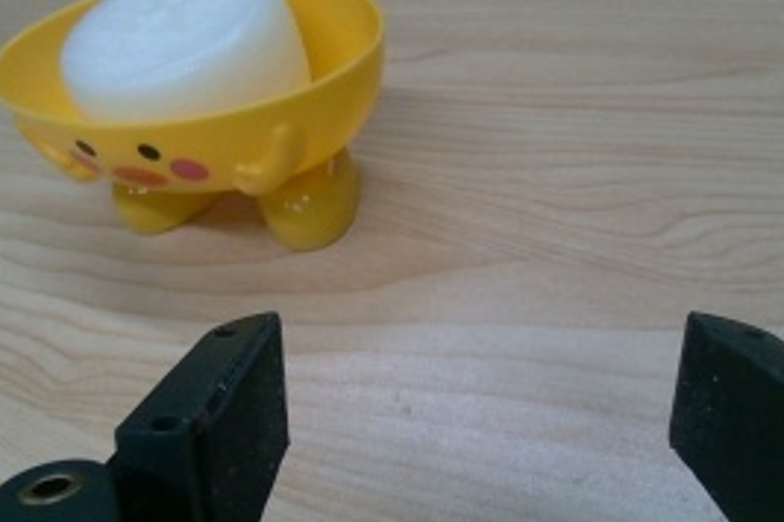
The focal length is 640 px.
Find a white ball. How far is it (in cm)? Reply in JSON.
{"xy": [183, 48], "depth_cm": 16.1}
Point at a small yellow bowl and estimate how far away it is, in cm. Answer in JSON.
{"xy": [262, 151], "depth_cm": 16.3}
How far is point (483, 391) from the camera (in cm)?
16.1
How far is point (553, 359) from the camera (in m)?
0.162
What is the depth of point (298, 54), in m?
0.176
